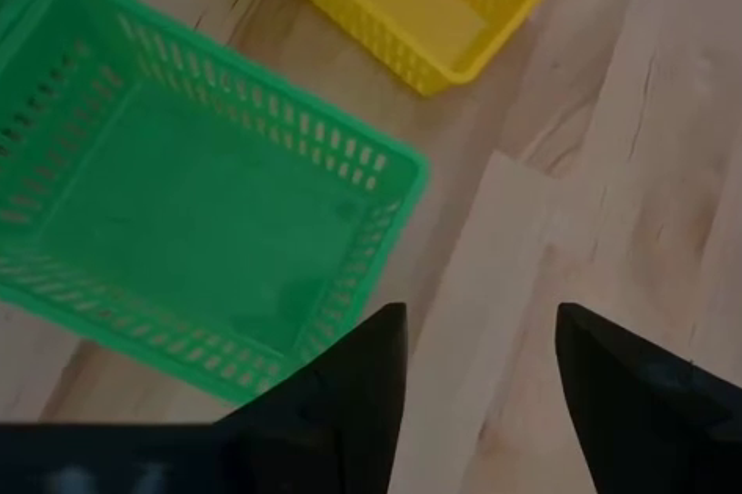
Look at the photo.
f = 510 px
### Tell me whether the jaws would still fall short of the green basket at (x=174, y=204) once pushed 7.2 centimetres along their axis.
yes

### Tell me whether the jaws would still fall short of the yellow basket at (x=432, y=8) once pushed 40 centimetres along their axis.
no

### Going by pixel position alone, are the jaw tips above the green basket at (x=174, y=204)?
no

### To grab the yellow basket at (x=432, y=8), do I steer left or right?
left

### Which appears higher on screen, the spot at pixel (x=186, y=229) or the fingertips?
the spot at pixel (x=186, y=229)

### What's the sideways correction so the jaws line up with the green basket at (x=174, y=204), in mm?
129 millimetres left

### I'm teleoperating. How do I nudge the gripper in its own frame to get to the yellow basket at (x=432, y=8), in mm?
16 millimetres left, 79 millimetres up, 197 millimetres forward

